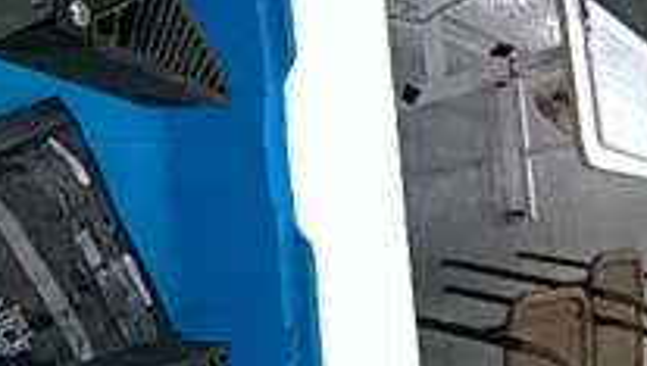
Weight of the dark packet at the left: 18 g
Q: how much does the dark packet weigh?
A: The dark packet weighs 18 g.
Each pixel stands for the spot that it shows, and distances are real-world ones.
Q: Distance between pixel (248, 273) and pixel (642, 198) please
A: 344.8 cm
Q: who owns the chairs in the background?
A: I can't tell who owns the chairs from a photo.
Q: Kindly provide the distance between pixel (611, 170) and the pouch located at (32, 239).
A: 94.9 cm
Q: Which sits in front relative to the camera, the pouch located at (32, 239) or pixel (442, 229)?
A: the pouch located at (32, 239)
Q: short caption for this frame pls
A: Gripper view over a blue surface
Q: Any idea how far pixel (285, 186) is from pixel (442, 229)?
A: 162.0 cm
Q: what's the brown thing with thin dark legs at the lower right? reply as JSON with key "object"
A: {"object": "chair"}
